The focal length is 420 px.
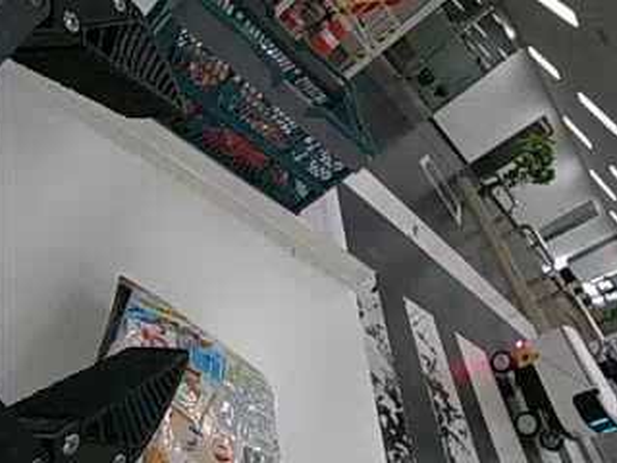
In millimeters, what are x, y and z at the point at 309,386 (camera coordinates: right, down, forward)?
(2, 174, 471)

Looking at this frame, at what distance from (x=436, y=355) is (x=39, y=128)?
2696 millimetres

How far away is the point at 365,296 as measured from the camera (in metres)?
2.392

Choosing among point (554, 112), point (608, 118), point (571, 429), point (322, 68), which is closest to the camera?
point (322, 68)

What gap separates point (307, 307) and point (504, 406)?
10.721 feet

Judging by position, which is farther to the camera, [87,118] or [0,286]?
[87,118]

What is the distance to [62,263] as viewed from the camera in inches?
13.33

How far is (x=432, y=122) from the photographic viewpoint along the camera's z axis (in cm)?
930.3

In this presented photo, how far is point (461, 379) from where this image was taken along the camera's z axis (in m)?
2.807

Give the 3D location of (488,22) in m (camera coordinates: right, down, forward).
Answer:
(3.679, -4.277, 8.218)

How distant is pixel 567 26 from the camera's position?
559.9 centimetres

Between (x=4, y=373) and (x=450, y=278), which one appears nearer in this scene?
(x=4, y=373)

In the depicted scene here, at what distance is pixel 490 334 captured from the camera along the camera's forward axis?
13.042ft

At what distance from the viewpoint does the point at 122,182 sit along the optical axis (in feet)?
1.415

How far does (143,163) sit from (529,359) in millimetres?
3593

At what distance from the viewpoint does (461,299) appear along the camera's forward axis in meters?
3.832

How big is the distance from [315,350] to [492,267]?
19.963 ft

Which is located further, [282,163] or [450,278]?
[450,278]

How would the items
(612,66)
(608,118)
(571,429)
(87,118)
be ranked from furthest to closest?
1. (608,118)
2. (612,66)
3. (571,429)
4. (87,118)

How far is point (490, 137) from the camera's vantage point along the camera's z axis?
9123 mm

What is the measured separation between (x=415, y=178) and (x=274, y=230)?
4846mm

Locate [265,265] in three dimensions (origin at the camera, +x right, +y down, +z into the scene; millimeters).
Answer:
(-53, 42, 533)

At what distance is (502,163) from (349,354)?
31.906ft
